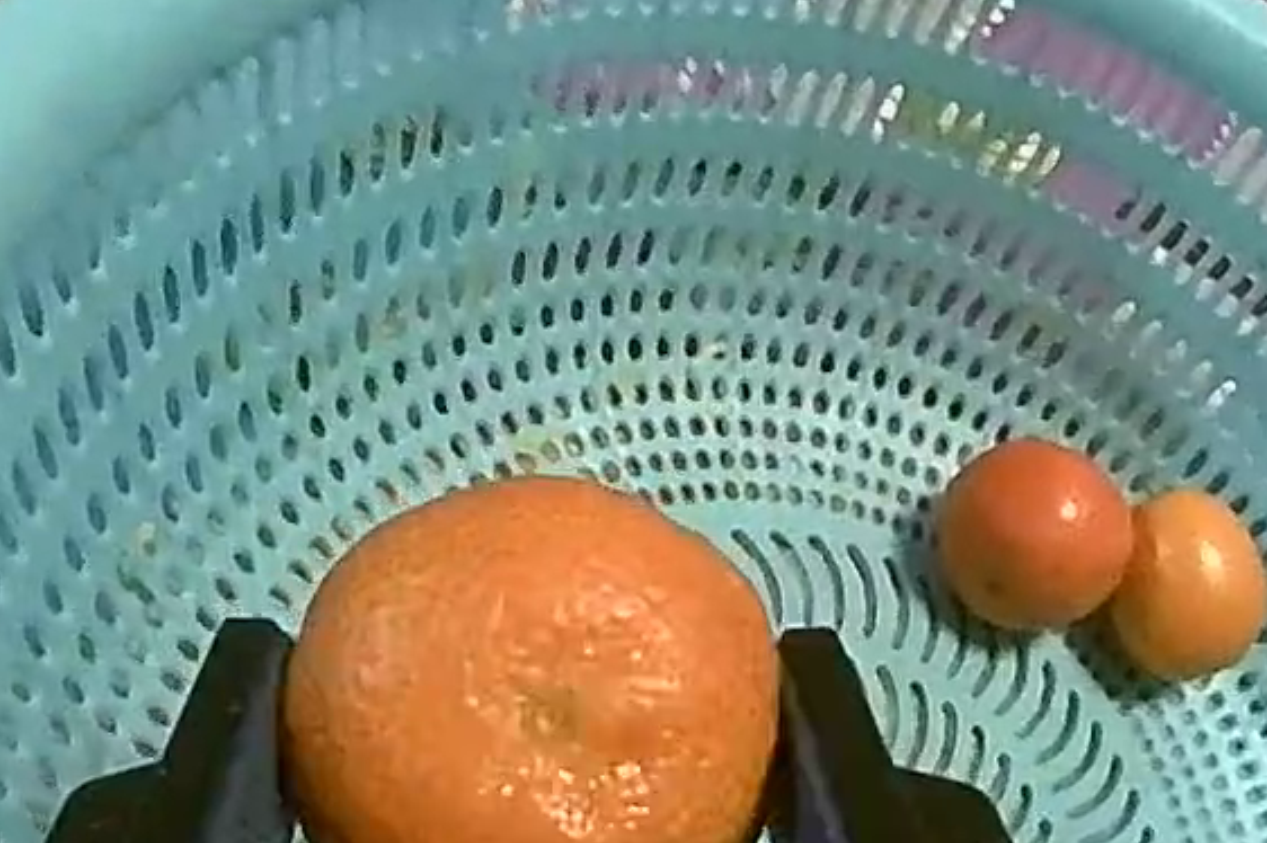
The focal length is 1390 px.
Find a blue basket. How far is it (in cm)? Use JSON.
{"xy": [745, 167], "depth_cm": 27.1}
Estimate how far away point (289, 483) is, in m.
0.244
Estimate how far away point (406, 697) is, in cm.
9.9
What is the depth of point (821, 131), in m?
0.269
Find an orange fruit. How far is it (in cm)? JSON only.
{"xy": [530, 686], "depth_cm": 9.8}
